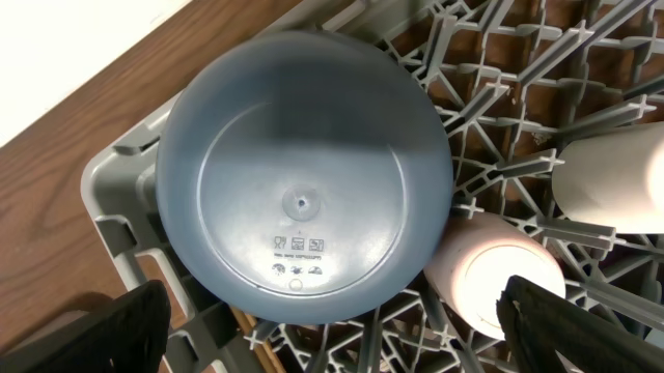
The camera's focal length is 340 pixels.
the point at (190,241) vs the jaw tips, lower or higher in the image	higher
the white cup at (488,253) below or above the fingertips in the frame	above
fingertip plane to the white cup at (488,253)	3 inches
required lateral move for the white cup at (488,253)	right
